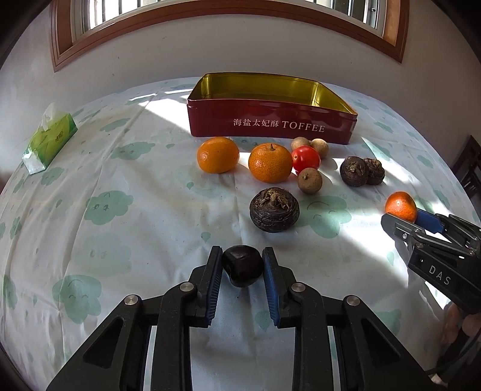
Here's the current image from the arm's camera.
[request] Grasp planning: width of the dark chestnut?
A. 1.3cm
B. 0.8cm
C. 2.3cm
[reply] C. 2.3cm
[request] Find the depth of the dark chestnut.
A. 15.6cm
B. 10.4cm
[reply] B. 10.4cm
